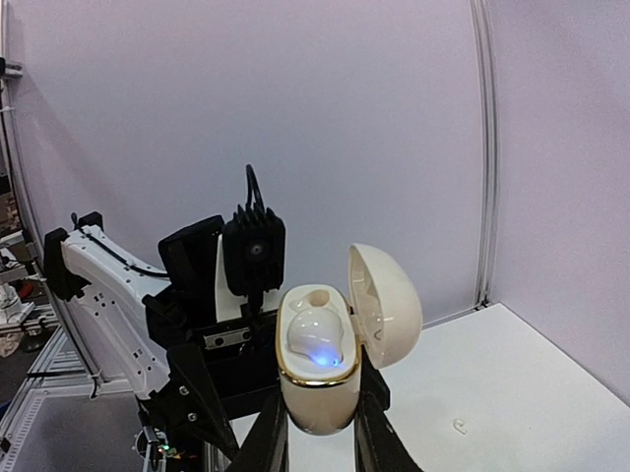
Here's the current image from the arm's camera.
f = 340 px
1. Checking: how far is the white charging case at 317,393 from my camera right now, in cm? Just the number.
7.7
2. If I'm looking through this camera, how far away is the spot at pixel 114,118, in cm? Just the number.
51.9
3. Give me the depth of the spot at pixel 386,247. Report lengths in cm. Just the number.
74.1
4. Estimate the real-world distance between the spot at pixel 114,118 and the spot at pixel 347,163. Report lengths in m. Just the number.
0.464
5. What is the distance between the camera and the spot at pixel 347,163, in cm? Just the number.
66.0
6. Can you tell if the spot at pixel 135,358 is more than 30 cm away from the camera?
Yes
